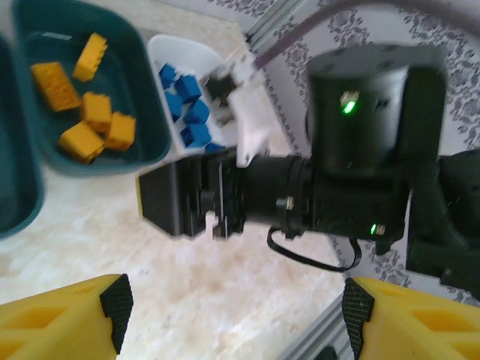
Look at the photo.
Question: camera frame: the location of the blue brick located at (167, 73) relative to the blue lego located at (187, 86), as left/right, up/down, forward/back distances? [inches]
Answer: 1.3 inches to the left, then 0.7 inches up, then 0.5 inches back

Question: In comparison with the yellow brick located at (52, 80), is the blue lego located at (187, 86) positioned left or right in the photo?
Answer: right

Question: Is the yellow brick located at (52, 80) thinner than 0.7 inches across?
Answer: no

